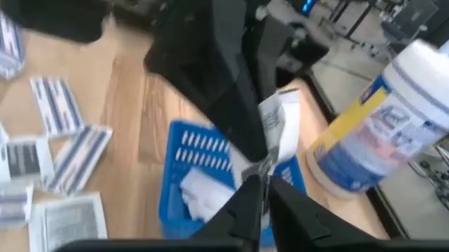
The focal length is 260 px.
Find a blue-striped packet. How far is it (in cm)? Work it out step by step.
Location: (78, 155)
Edge pixels: (60, 150), (93, 168)
Size in the image = sqrt((93 - 60)**2 + (168 - 150)**2) = 38 px
Physical size ~ 3.7 cm
Depth = focal length * physical size / size in the image = 260 * 3.7 / 38 = 25.3 cm
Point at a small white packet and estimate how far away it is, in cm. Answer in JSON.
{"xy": [68, 219], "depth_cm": 21.8}
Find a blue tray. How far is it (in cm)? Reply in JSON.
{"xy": [198, 145], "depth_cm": 28.9}
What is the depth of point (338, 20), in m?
4.870
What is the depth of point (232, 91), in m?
0.125
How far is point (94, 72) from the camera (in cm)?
34.1
